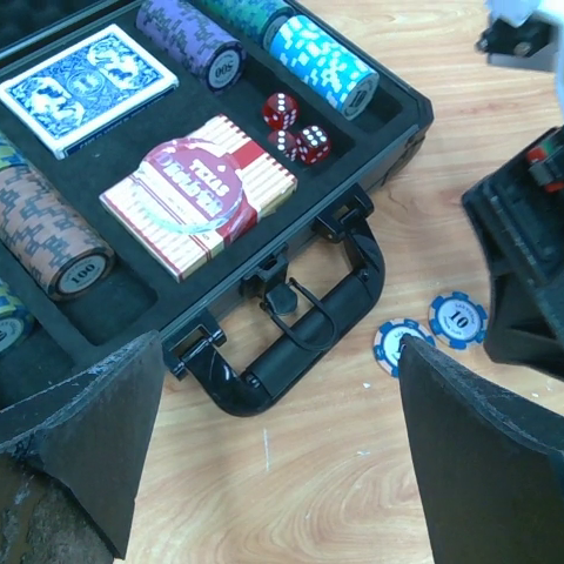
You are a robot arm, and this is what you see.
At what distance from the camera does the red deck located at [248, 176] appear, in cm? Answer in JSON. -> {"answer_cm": 28.7}
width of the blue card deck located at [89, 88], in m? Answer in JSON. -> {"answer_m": 0.089}
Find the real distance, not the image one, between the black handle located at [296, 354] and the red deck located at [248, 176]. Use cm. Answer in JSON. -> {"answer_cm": 10.4}
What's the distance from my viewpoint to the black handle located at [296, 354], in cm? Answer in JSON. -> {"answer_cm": 28.6}
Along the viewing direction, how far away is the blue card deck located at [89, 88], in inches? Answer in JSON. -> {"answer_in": 12.1}
